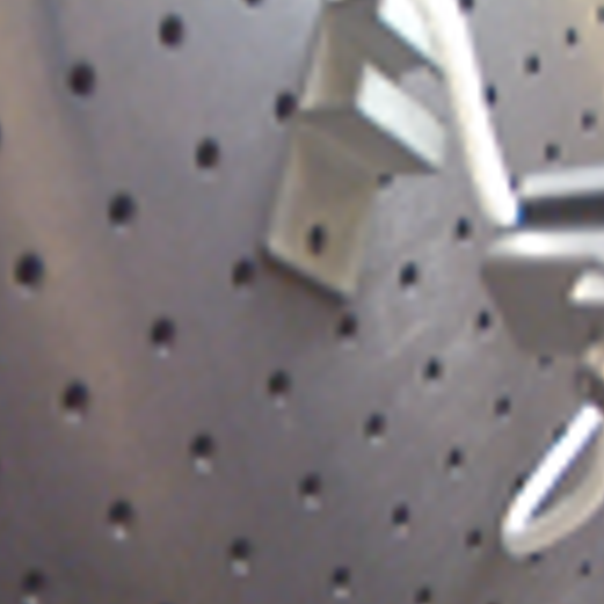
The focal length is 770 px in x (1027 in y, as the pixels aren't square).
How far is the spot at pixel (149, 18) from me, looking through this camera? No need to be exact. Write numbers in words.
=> one hundred seventy-three millimetres
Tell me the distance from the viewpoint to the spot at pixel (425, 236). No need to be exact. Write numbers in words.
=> two hundred twenty-four millimetres
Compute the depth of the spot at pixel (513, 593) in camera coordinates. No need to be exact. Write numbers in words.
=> two hundred fifty-six millimetres
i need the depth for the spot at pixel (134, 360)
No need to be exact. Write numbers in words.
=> one hundred seventy-six millimetres
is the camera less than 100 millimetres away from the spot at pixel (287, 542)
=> nope
